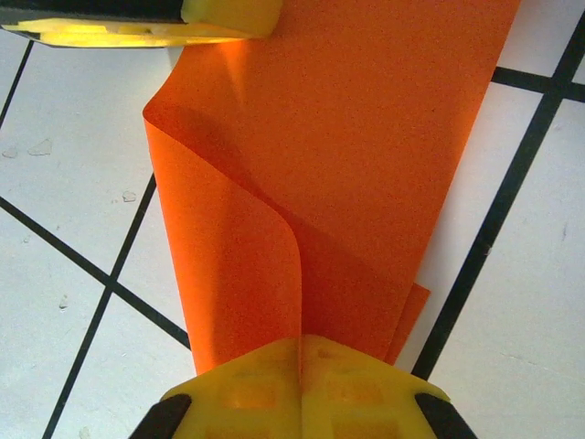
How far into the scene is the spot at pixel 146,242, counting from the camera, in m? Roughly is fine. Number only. 0.12
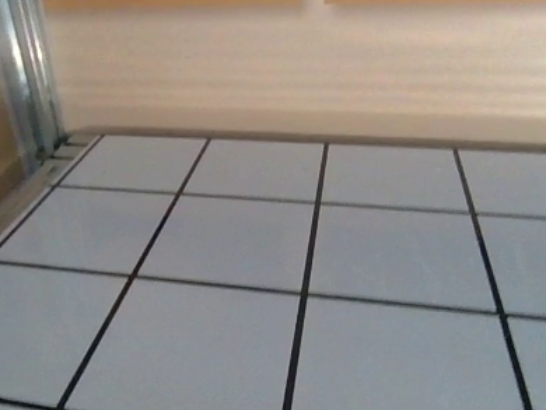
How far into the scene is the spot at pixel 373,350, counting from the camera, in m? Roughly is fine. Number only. 0.27
